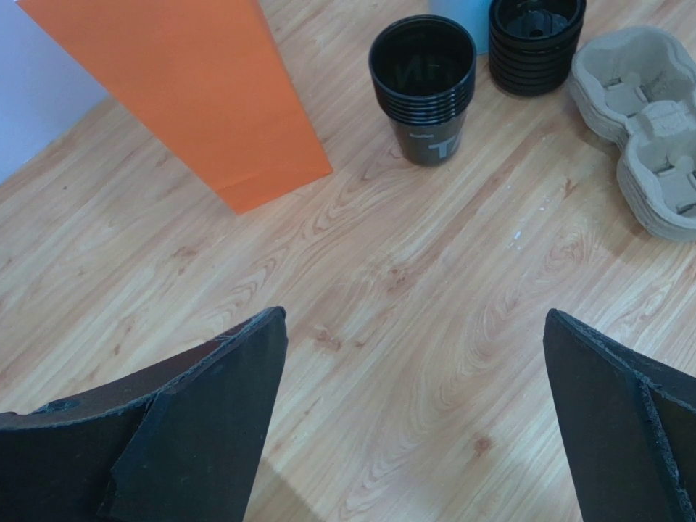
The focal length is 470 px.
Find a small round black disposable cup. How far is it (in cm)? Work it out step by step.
Pixel: (424, 55)
Opposite edges: (375, 90), (473, 90)
Size in pixels = 473 - 375 = 98 px
True size: about 8.2 cm
Distance from the camera = focal length * true size / size in pixels = 470 * 8.2 / 98 = 39.3 cm
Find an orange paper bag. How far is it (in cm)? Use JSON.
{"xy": [182, 56], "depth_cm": 31.5}
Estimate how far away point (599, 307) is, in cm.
43.5
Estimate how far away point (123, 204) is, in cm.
51.5
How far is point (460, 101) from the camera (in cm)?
39.7
